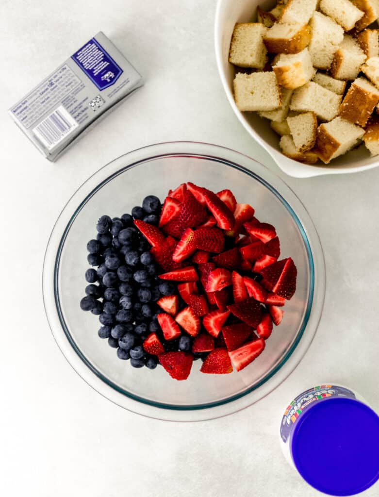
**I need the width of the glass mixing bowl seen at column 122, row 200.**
around 0.280 metres

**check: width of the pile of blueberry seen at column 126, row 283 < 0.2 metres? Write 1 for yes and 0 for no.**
1

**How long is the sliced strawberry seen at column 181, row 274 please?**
around 0.035 metres

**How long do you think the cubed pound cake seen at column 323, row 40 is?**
around 0.050 metres

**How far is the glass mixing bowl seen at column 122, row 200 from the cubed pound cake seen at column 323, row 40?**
around 0.252 metres

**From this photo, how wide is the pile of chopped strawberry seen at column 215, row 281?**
around 0.127 metres

